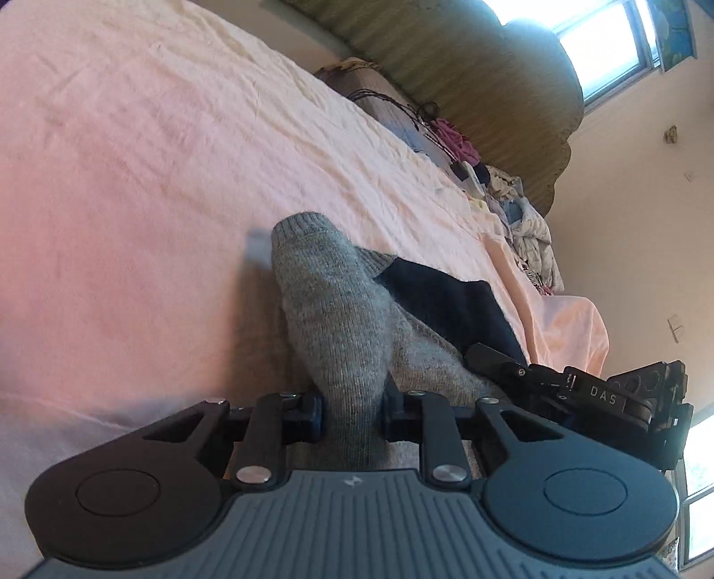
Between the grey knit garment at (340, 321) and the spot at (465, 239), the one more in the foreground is the grey knit garment at (340, 321).
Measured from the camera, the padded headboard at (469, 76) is 114.1 centimetres away.
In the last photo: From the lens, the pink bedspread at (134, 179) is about 15.2 centimetres away.
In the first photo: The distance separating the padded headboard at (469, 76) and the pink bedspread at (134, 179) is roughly 146.3 centimetres.
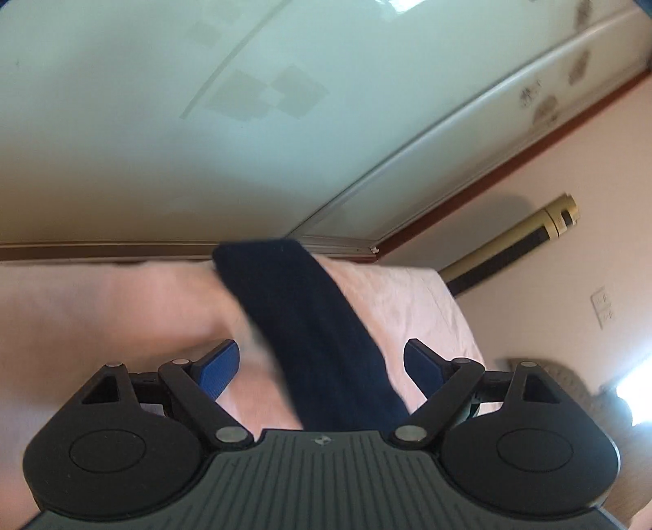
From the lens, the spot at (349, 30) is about 27.9 centimetres away.
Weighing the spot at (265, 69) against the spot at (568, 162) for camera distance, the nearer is the spot at (265, 69).
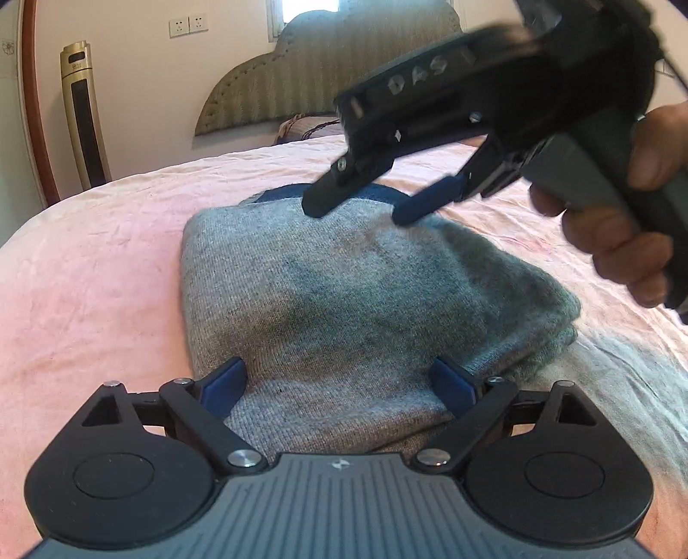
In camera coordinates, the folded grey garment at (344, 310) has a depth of 16.0 centimetres.
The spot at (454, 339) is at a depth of 15.0 centimetres.
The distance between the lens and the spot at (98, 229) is 34.4 centimetres.
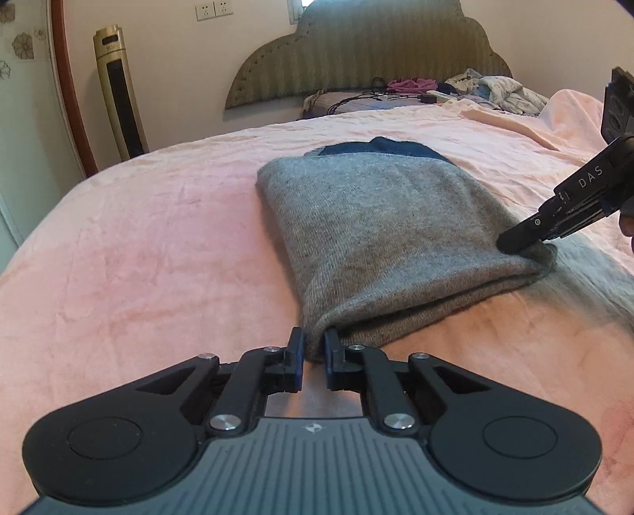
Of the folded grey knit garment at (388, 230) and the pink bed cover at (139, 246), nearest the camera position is the folded grey knit garment.
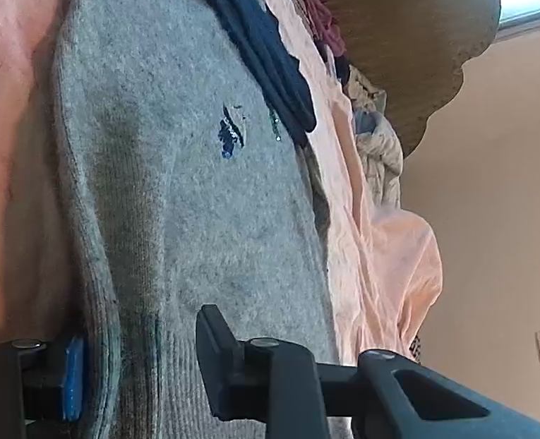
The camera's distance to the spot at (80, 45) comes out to 17.5 centimetres.
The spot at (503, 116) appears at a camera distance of 252.5 centimetres.
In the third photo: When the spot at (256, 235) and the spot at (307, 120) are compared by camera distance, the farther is the spot at (307, 120).
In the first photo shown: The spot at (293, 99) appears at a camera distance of 33.9 centimetres.
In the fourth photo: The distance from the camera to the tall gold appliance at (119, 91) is 84.0 centimetres.
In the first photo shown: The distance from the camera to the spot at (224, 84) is 26.0 centimetres.
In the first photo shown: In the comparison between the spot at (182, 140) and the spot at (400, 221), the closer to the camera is the spot at (182, 140).
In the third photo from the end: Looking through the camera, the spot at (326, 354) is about 14.3 centimetres away.
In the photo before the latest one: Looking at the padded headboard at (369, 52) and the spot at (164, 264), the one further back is the padded headboard at (369, 52).
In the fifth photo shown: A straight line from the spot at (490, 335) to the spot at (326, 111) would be 182.4 centimetres long.
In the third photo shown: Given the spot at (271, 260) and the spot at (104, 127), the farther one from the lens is the spot at (104, 127).
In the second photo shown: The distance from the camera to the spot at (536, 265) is 107.2 centimetres.
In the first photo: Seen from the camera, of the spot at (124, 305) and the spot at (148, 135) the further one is the spot at (148, 135).
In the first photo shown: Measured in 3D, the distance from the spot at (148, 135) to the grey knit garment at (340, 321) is 17.5 centimetres.
